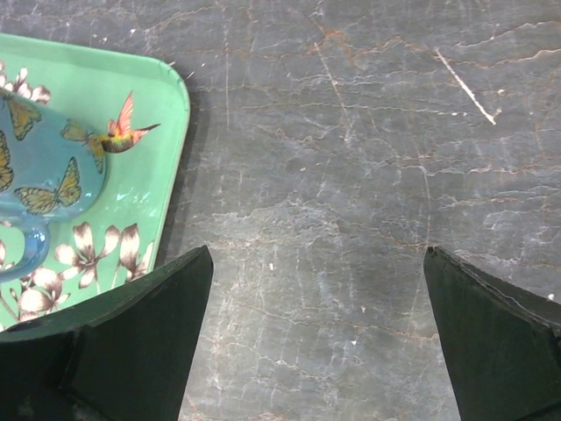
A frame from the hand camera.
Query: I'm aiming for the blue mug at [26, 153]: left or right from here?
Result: It's left for the blue mug at [26, 153].
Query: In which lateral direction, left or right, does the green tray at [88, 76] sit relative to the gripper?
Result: Left, judging by the image.
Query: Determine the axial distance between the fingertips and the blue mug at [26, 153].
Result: Around 9.0 cm forward.
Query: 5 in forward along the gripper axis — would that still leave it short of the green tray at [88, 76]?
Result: Yes.
